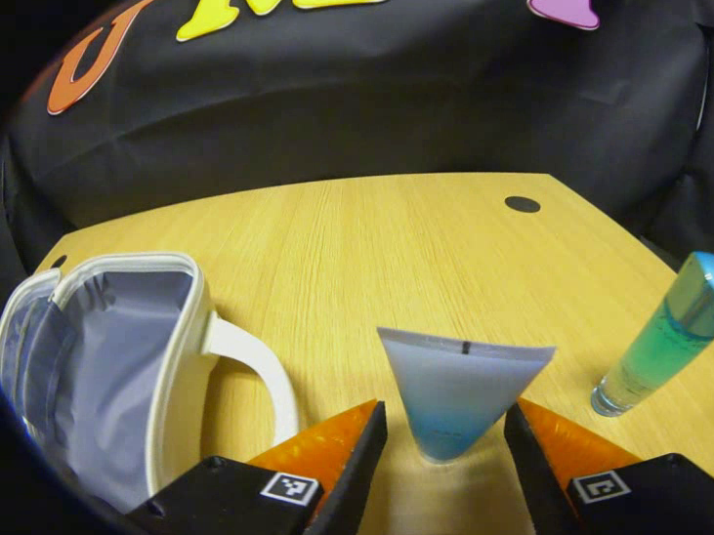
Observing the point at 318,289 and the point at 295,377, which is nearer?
the point at 295,377

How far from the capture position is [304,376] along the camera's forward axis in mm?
212

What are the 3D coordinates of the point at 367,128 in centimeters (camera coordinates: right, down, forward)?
(0.3, -23.4, 42.4)

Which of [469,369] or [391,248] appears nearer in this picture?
[469,369]

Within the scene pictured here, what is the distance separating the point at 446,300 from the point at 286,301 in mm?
142

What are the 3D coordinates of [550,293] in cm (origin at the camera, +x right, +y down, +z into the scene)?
(17.5, 2.7, 24.3)

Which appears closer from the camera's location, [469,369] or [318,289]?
[469,369]

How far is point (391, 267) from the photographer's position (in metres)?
0.296

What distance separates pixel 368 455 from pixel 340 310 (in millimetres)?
161

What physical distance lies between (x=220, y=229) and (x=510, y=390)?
0.406 m

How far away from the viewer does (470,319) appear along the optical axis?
233 millimetres

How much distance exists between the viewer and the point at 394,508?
0.416 ft

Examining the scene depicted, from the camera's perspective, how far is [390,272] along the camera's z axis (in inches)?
11.42

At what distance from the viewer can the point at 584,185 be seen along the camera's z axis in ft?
1.566

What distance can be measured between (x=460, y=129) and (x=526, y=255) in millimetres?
269

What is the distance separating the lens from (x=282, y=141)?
17.00 inches

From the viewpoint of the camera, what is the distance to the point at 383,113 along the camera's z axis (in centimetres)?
40.7
